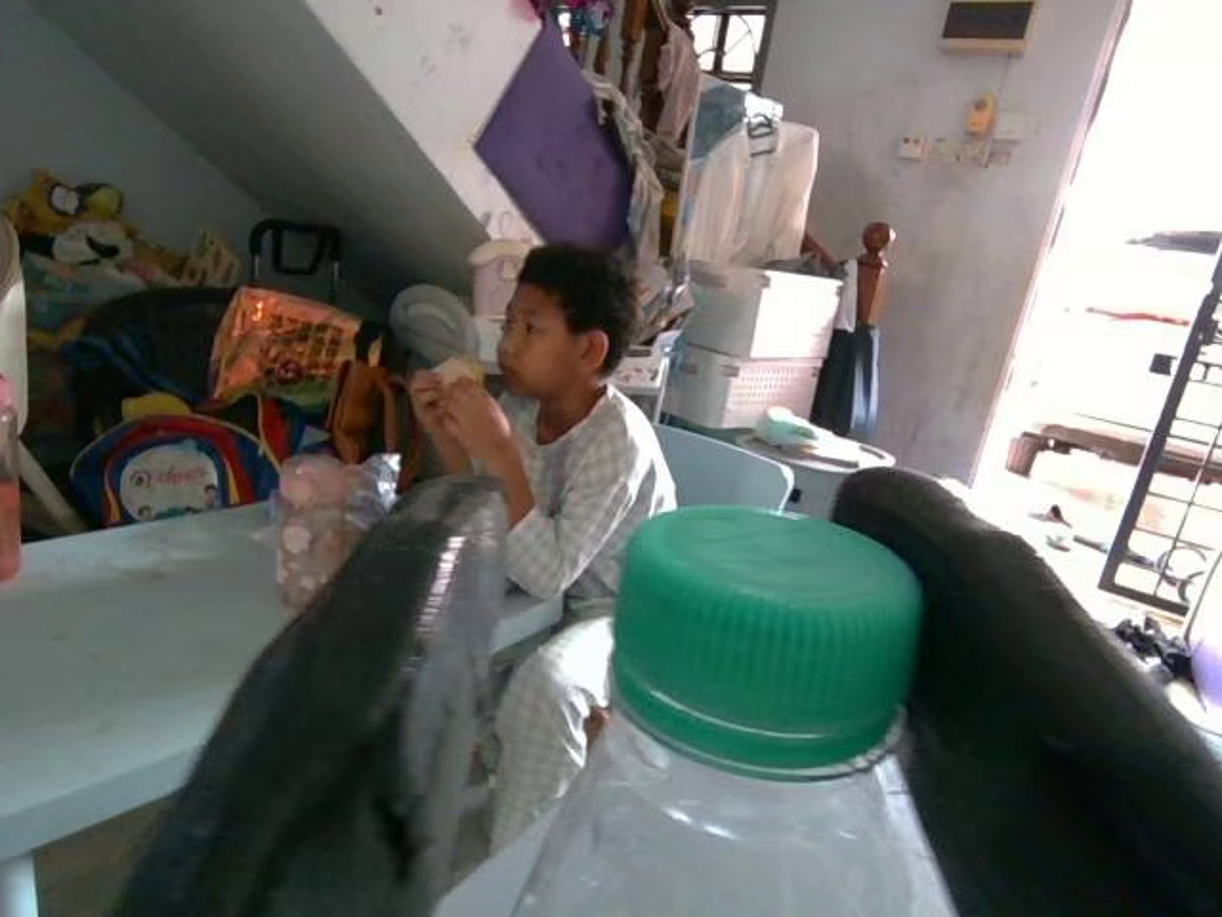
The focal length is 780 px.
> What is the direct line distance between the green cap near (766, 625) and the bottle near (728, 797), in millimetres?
21 mm
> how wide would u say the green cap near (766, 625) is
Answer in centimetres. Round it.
3 cm
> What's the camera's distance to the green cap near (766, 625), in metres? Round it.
0.07 m
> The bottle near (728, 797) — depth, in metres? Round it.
0.08 m
